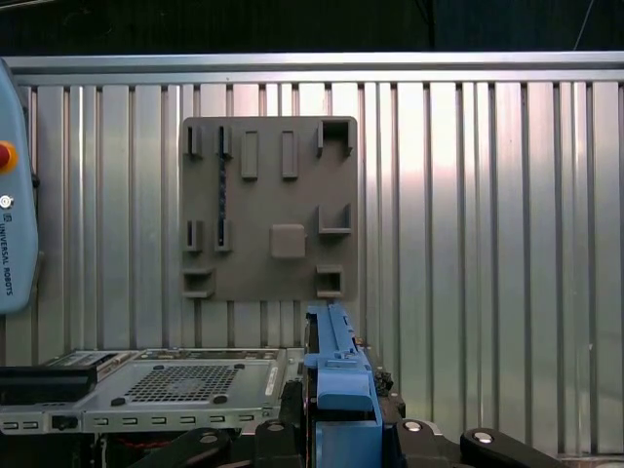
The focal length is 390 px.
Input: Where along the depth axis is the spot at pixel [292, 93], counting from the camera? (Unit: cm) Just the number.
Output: 46.5
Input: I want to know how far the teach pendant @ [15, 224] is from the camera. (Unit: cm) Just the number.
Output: 42.0
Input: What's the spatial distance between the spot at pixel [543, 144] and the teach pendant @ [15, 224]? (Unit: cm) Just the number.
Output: 61.7
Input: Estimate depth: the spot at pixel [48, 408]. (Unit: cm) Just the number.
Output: 29.6
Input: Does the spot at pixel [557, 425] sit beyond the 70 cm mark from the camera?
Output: No
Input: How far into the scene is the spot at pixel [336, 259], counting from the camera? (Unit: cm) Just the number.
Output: 45.4
